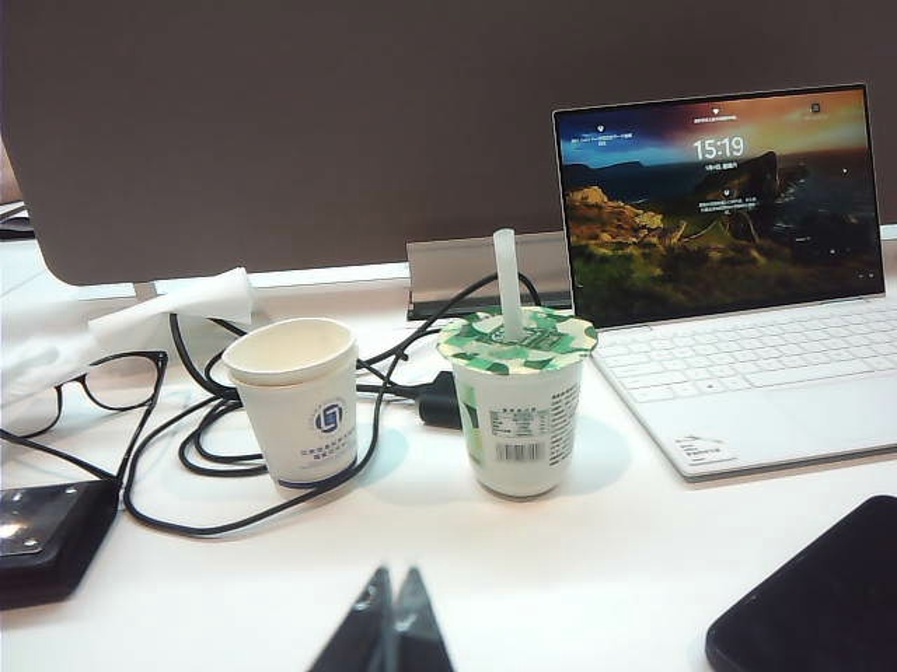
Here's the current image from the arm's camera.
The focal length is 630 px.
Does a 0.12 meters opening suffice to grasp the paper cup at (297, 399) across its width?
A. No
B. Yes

B. Yes

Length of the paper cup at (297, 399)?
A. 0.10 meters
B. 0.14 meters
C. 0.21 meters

A. 0.10 meters

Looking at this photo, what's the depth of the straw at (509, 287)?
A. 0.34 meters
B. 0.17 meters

A. 0.34 meters

